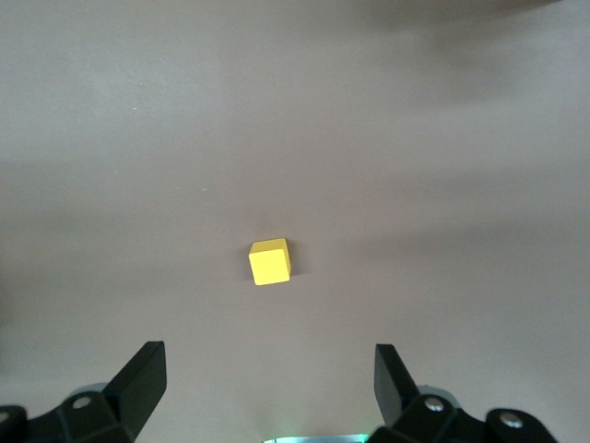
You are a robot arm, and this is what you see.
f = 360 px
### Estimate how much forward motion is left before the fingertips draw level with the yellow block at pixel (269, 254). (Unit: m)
0.322 m

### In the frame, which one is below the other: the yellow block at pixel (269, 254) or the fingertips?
The fingertips

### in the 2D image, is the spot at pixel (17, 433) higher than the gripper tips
No

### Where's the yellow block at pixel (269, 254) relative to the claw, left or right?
Left

